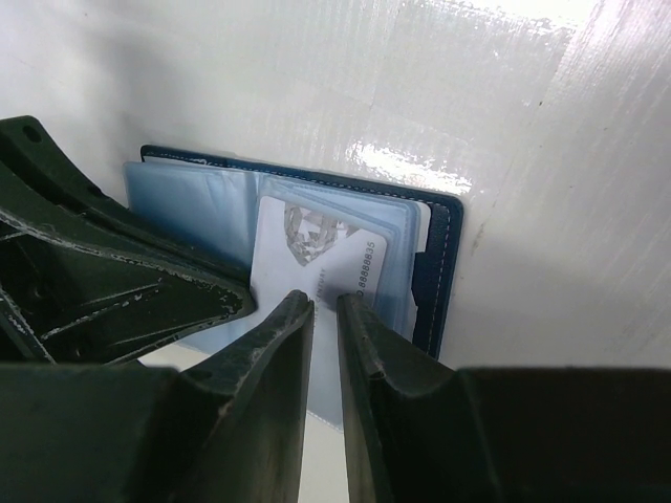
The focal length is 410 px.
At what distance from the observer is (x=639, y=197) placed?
104 mm

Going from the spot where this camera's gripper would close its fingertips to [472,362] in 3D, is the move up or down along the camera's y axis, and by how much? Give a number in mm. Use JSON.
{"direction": "down", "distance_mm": 22}

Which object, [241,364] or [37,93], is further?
[37,93]

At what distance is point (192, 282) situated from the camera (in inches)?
6.43

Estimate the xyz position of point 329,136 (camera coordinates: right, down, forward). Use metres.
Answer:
(-0.002, -0.038, 0.144)

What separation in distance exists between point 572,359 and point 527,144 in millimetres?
67

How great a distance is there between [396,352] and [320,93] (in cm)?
9.3

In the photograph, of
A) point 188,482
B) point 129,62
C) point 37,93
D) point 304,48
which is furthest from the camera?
point 37,93

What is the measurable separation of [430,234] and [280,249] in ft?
0.191

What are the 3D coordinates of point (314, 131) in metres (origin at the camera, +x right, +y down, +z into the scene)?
(-0.008, -0.040, 0.146)

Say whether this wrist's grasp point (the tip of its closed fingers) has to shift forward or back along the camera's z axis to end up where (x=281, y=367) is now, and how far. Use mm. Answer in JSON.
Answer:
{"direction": "back", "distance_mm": 67}

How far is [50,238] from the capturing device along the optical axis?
13.7 cm

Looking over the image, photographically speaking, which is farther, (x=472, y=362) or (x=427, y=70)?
(x=472, y=362)

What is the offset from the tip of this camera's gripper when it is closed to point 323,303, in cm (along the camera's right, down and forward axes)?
(-0.2, 0.3, 1.0)

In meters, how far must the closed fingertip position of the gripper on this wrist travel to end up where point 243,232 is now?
0.048

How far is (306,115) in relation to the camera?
14.6cm

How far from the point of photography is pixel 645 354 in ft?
0.379

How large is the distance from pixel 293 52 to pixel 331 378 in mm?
123

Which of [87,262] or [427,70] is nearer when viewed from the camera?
[427,70]

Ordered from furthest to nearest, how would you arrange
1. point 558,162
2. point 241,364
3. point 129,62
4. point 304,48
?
point 129,62 > point 304,48 > point 558,162 > point 241,364

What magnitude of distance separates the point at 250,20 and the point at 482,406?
152 mm

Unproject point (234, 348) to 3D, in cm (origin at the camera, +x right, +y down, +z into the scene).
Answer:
(-2.2, 2.2, 8.9)

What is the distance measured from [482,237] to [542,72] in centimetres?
4.8

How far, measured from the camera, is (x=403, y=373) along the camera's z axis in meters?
0.075

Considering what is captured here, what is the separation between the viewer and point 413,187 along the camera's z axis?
0.134m

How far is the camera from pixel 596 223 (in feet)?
0.364

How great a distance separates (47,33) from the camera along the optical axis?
20.9 centimetres
